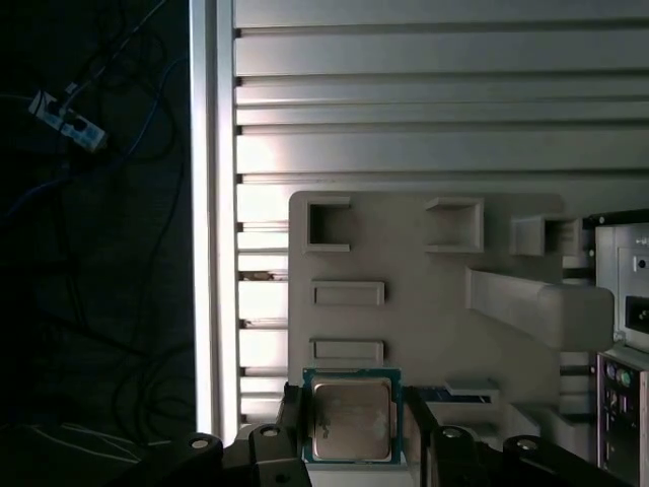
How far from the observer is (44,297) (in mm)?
1182

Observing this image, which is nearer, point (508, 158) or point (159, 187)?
point (508, 158)

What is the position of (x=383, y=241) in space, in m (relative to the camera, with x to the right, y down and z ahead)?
(0.047, -0.006, 0.319)

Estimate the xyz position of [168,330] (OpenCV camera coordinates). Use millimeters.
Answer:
(-461, 240, 1182)

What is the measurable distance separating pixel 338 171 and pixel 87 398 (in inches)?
48.82

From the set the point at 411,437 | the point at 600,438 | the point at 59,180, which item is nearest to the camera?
the point at 411,437

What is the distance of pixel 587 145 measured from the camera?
0.32 metres

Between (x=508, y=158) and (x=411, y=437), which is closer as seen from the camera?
(x=411, y=437)

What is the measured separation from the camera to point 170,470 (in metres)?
0.09

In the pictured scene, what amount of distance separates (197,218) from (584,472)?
0.30 m

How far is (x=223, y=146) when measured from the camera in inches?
12.93

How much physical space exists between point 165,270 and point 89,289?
0.773ft

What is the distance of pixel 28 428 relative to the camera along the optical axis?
1203 millimetres

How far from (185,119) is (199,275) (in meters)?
0.98

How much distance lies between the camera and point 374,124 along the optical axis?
0.33 meters

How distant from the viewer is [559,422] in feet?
0.96

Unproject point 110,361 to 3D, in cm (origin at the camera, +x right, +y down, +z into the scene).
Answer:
(-64.1, 33.6, 118.8)

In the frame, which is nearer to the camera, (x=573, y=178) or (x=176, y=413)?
(x=573, y=178)

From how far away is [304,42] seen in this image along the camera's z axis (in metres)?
0.33

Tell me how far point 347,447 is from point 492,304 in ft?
0.54

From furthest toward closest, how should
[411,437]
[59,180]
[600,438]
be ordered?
[59,180] > [600,438] > [411,437]

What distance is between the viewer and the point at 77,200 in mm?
1172

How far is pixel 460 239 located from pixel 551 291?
0.13 metres
